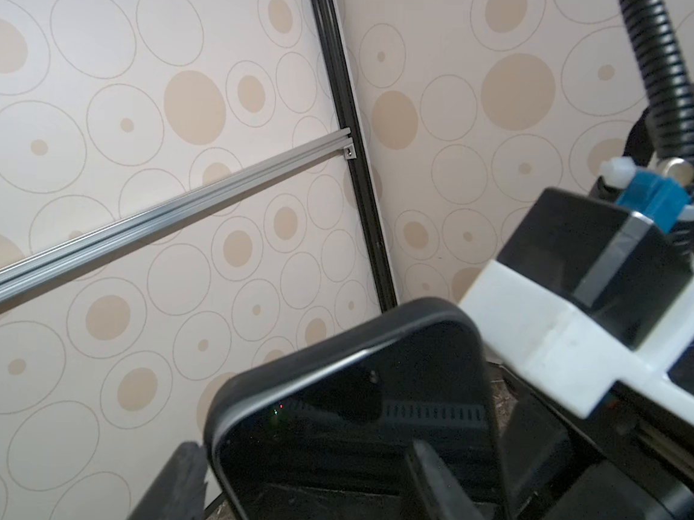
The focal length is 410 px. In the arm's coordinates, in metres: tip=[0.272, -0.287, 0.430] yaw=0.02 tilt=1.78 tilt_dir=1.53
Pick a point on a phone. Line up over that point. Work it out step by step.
Phone: pixel (354, 433)
Spot straight below the gripper: (298, 466)
Gap right in the image ~ 0.014 m
Gap up in the image ~ 0.009 m
Image right, in the arm's axes = (cos(yaw), sin(yaw)) = (cos(0.02), sin(0.02)) = (1.000, 0.020)
Image up, in the arm's axes = (-sin(yaw), cos(yaw)) = (-0.020, 1.000)
Move = gap right * image right + gap up * image up = 0.014 * (1.000, 0.020) + 0.009 * (-0.020, 1.000) = (0.014, 0.009) m
Goal = tip + move = (0.272, -0.287) + (0.014, 0.009) = (0.286, -0.278) m
Length of the move = sqrt(0.014**2 + 0.009**2) = 0.017 m
Lined up to begin with (within 0.02 m)? 0.017 < 0.02, so yes
